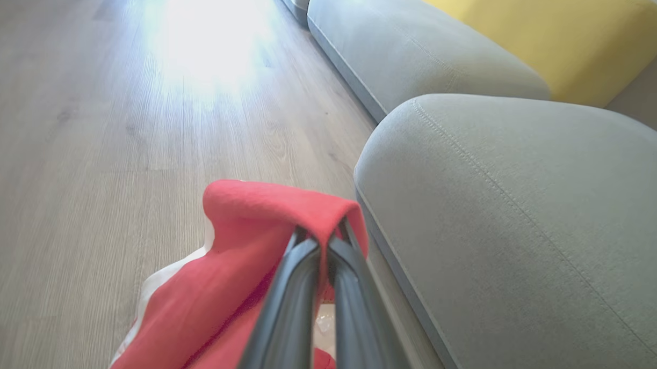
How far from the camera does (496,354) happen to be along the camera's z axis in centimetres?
33.1

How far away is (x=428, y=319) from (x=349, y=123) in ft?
2.295

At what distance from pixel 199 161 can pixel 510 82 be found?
913 millimetres

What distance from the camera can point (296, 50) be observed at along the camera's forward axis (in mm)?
1292

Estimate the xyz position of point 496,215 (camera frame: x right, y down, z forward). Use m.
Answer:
(0.215, 0.040, 0.334)

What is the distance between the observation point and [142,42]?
0.986 meters

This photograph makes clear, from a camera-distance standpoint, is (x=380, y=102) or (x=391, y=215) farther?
(x=380, y=102)

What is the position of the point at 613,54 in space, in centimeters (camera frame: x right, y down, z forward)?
(91.0, -41.3, 76.3)

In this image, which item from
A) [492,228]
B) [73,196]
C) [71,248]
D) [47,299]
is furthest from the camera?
[73,196]

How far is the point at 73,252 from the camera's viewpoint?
454 millimetres

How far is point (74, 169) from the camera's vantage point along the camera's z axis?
0.561 metres

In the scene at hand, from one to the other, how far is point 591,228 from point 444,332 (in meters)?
0.243

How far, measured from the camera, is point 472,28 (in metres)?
1.111

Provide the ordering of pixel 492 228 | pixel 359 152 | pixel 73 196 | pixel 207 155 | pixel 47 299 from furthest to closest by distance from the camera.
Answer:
pixel 359 152
pixel 207 155
pixel 73 196
pixel 47 299
pixel 492 228

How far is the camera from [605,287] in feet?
0.863

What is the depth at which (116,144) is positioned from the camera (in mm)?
636

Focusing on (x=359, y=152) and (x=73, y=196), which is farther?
(x=359, y=152)

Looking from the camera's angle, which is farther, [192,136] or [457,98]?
[192,136]

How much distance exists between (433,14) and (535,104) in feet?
2.272

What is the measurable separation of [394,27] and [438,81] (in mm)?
273

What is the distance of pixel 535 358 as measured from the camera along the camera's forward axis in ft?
0.953

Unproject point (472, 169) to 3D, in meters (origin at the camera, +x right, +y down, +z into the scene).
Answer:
(0.204, -0.022, 0.369)

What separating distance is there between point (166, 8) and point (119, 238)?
1.312m
